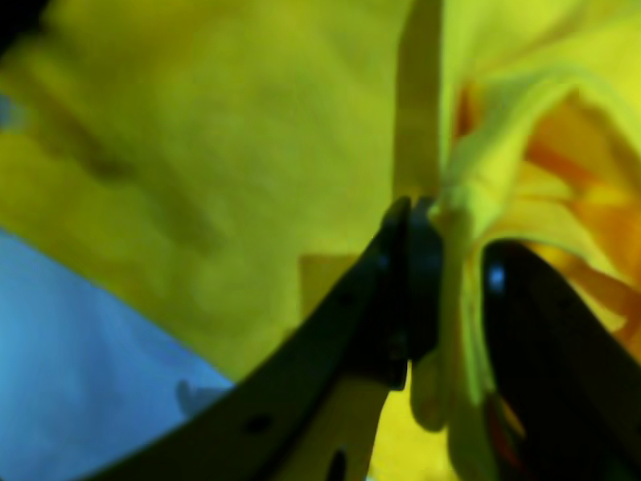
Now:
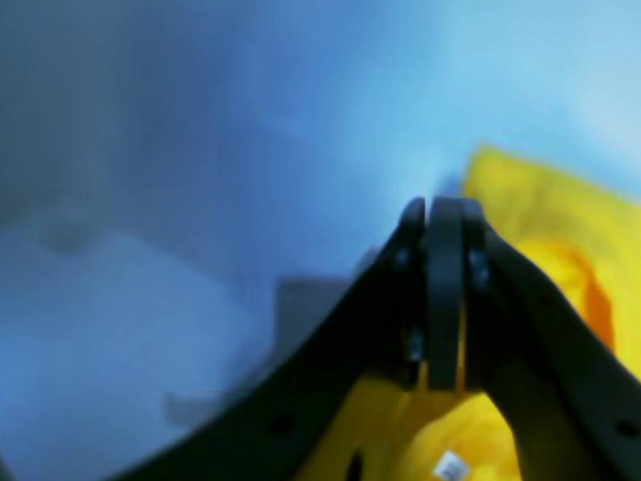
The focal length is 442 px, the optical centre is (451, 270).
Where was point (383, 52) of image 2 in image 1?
out of view
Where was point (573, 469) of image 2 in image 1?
on the gripper
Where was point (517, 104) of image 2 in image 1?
out of view
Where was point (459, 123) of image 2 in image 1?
out of view
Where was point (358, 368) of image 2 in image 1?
on the gripper
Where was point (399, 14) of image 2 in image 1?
out of view
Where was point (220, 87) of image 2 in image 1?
out of view
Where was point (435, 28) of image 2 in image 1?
out of view
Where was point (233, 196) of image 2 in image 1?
out of view
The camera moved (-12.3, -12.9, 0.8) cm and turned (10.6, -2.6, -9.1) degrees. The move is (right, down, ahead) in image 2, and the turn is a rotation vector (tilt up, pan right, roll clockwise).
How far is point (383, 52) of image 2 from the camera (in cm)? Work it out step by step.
Match in image 1: out of view, so can't triangulate
Depth ≈ 20.3 cm
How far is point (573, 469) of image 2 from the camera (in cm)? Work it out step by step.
Match in image 1: it moves with the camera, so can't triangulate
Depth ≈ 6.1 cm
